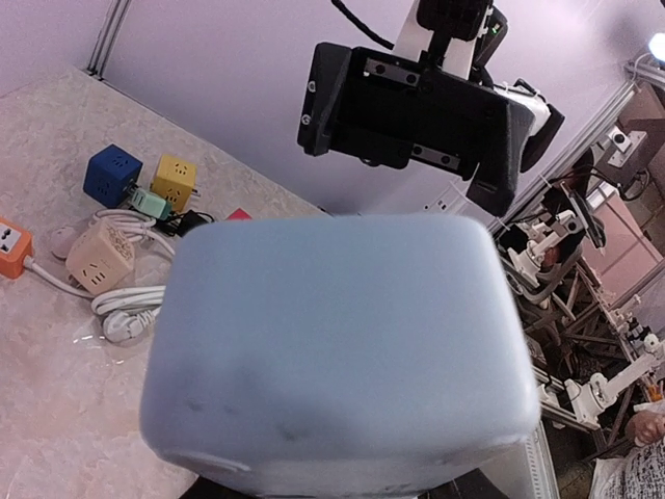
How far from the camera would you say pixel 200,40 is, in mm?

That's 643 millimetres.

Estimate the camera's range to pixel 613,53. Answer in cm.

Maybe 56.8 centimetres.

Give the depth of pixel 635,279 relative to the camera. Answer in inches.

120.4 inches, roughly.

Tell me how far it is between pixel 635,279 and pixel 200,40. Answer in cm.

Approximately 438.0 centimetres.

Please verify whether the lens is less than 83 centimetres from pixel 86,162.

Yes

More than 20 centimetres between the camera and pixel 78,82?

Yes

